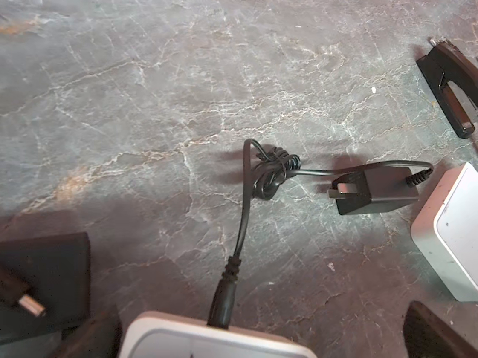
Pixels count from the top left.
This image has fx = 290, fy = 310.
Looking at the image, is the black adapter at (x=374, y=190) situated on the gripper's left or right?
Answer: Right
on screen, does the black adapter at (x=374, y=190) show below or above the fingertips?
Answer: Above
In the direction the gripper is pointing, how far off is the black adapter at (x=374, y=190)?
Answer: Roughly 0.100 m
